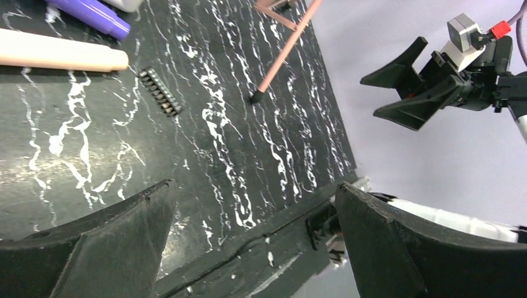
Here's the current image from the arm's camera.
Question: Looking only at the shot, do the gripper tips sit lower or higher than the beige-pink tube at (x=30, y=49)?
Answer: The gripper tips are lower in the shot.

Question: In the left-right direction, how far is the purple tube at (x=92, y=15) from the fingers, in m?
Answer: Approximately 0.200m to the left.

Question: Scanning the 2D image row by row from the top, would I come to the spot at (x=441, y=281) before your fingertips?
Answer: Nope.

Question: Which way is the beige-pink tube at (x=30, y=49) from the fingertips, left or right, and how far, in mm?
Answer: Just about 225mm to the left.

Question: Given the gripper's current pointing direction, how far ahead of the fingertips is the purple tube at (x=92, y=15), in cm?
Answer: Approx. 25.2cm.

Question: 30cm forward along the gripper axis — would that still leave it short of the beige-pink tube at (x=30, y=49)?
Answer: nope

